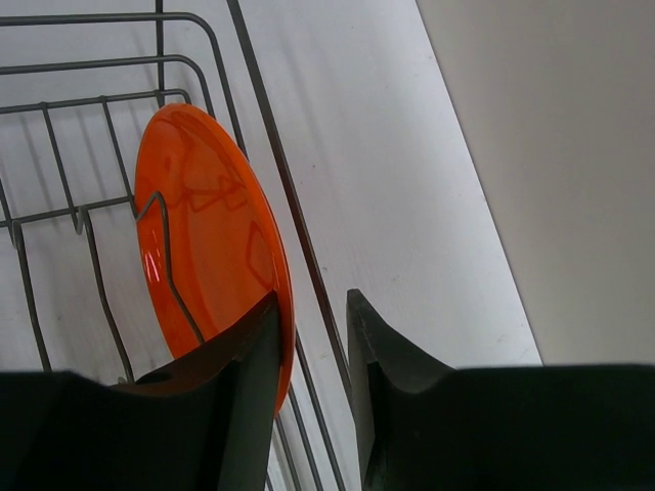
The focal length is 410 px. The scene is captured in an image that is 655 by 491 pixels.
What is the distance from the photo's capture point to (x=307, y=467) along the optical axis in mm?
271

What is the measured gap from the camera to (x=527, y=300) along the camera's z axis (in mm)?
347

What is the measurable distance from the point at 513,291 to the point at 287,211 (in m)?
0.210

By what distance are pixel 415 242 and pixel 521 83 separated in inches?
5.48

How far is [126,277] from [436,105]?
276 millimetres

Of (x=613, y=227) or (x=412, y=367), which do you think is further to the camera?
(x=613, y=227)

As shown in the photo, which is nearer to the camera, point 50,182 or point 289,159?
point 50,182

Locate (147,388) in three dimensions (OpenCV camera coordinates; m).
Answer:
(-0.028, 0.021, 0.062)

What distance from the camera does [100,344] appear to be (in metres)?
0.236

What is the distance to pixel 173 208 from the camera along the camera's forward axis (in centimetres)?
19.4

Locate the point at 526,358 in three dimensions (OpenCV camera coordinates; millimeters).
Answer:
(171, 95, 348)

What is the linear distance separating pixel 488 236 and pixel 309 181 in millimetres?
165

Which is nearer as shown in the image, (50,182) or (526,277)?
(50,182)

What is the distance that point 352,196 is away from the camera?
30.8 centimetres

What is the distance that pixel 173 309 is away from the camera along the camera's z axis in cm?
21.1

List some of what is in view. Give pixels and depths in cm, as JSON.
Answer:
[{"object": "rack", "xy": [92, 18], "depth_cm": 25.4}]

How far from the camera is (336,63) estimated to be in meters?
0.316

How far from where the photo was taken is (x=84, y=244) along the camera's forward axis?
239mm
